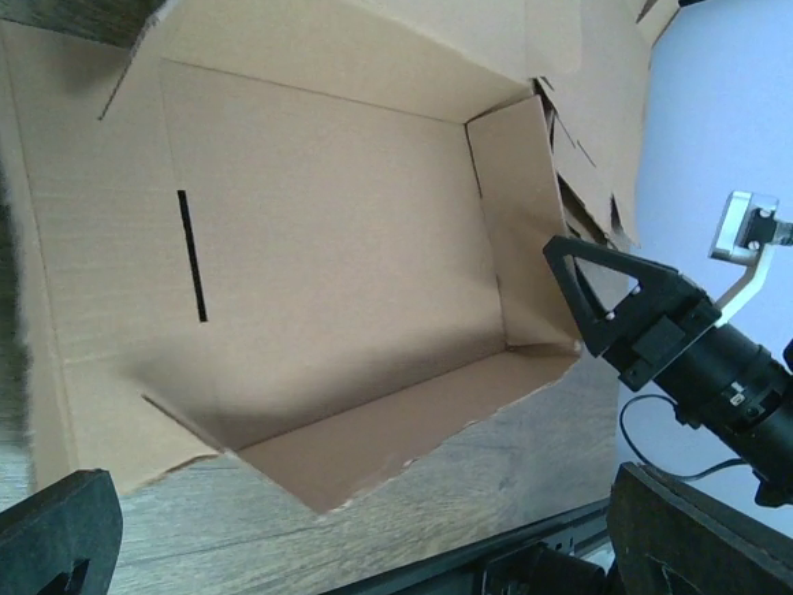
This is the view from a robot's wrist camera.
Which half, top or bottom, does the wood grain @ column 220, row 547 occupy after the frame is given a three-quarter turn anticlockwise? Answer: top
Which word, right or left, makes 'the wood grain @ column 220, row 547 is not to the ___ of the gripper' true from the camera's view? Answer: right
